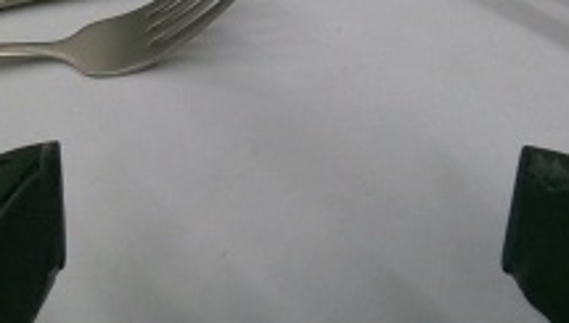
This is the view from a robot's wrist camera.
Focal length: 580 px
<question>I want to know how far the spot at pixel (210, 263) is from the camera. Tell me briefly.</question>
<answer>5.0 in from the camera.</answer>
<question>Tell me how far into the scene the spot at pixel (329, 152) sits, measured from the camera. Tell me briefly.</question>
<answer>The depth is 5.6 in.</answer>
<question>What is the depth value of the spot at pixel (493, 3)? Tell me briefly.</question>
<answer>Looks like 6.7 in.</answer>
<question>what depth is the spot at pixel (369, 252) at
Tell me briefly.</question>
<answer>About 5.1 in from the camera.</answer>
